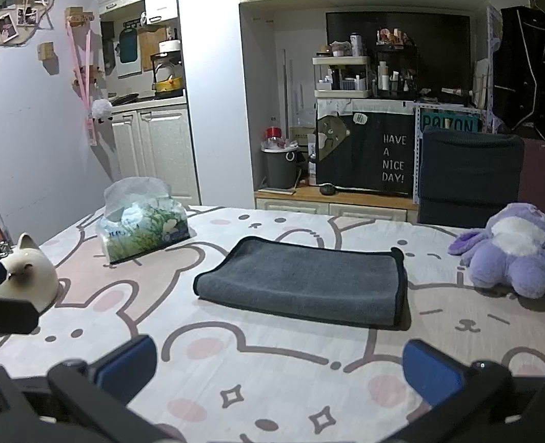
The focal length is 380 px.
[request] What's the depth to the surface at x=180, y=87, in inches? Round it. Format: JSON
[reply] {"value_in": 99}
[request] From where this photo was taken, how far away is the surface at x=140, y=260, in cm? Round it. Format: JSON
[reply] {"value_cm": 69}
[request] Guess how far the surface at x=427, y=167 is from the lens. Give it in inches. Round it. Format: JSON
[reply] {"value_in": 49}
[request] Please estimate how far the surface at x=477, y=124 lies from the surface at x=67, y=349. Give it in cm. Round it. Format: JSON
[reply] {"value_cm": 216}
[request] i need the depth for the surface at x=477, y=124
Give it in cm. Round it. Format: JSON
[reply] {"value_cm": 189}
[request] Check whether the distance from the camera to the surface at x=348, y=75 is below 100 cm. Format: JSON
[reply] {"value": false}
